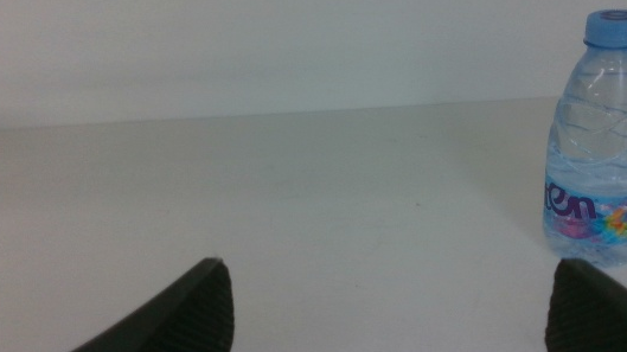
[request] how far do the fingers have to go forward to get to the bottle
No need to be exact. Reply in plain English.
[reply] 20 cm along the approach axis.
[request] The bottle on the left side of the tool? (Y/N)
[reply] N.
